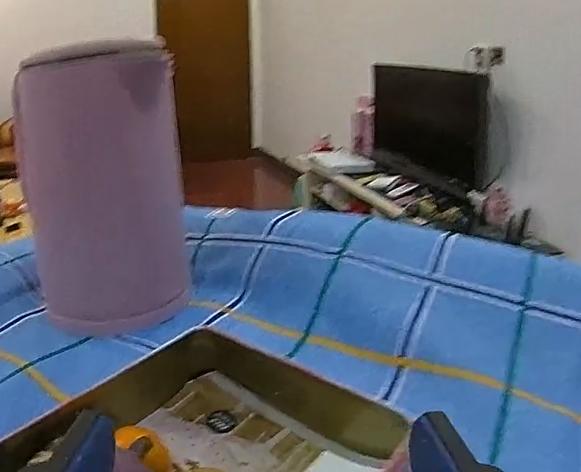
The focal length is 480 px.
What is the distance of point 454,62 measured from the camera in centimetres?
185.8

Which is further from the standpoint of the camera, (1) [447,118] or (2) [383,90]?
(2) [383,90]

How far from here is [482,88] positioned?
156.2 cm

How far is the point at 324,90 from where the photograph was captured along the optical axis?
10.050 ft

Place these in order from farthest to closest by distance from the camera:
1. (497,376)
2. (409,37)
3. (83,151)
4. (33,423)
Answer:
(409,37), (83,151), (497,376), (33,423)

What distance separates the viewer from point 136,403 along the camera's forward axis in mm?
256

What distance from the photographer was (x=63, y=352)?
0.330 m

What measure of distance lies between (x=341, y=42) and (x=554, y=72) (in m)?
1.630

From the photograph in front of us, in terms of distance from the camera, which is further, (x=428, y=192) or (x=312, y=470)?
(x=428, y=192)

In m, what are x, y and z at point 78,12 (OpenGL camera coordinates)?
(-1.798, 2.009, -3.587)

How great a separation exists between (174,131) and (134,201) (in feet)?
0.223

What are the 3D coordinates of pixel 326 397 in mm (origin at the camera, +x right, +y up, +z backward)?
(20, -86, -247)

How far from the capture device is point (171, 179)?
0.373m

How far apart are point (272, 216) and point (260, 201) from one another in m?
2.876

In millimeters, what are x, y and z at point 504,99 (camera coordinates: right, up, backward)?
(799, 523, -1617)

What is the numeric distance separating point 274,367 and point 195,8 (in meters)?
4.361

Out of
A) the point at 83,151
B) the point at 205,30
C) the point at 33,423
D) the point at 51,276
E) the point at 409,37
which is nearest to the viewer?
the point at 33,423

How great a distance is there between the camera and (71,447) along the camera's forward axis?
9.0cm

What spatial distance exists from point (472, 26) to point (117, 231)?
1822mm

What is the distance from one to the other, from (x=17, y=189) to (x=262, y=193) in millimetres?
1897

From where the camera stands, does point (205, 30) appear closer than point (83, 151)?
No

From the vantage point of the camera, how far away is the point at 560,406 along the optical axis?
0.866 feet

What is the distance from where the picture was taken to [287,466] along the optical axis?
0.237 m
